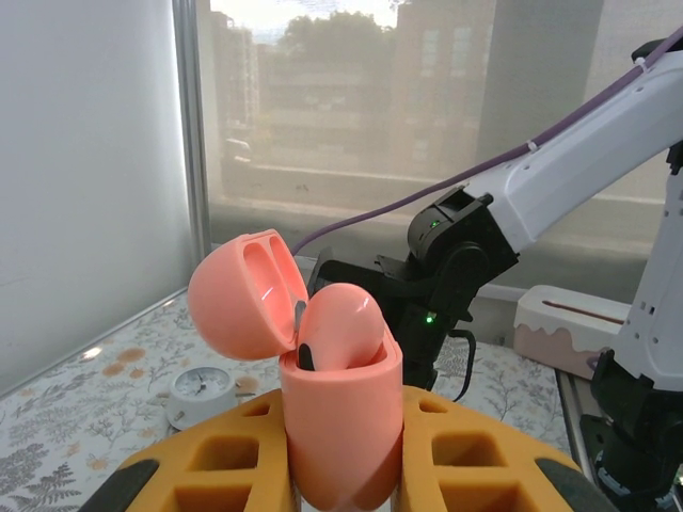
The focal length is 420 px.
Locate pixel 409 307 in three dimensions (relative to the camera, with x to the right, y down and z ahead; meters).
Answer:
(0.059, 0.042, 0.342)

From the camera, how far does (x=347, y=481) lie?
65mm

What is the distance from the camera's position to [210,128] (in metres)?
0.894

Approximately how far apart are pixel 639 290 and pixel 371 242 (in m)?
0.529

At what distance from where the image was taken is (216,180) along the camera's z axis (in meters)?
0.948

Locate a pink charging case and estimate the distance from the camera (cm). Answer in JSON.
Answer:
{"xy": [342, 454], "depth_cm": 6.4}

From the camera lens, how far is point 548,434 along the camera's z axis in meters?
0.522

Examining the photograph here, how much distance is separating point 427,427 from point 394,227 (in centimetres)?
79.0

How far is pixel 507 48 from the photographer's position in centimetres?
69.4

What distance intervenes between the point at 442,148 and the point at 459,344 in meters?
0.355

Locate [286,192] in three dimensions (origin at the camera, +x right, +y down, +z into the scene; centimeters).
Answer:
(-10.9, -13.7, 90.6)

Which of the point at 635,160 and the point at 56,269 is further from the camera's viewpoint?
the point at 56,269

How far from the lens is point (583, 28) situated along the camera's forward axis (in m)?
0.653

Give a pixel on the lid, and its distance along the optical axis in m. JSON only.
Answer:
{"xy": [248, 298], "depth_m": 0.067}

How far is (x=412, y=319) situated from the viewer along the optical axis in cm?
34.1

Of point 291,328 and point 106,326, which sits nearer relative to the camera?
point 291,328

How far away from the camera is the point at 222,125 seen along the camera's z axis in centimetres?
89.8

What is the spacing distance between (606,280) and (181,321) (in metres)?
0.773

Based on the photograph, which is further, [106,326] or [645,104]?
[106,326]
